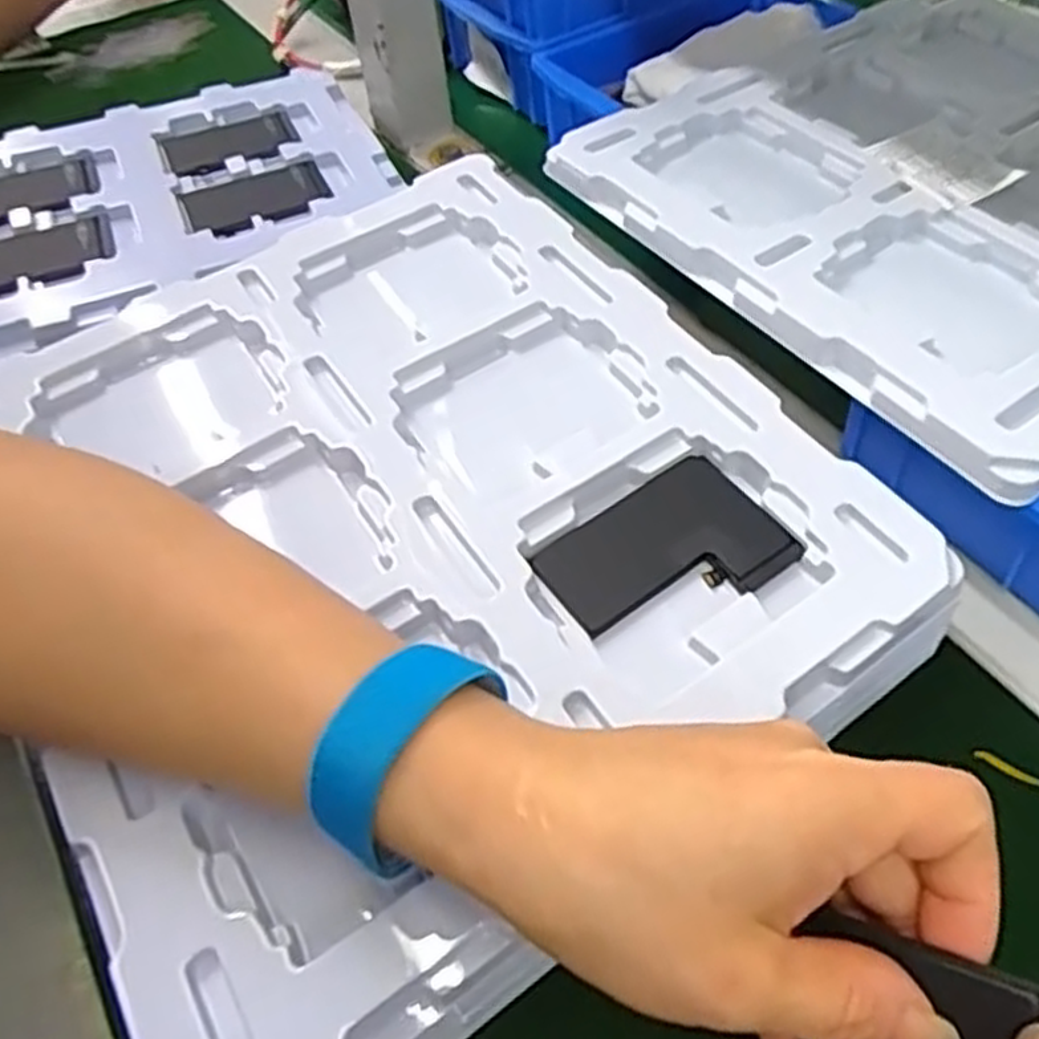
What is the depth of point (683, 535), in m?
0.328
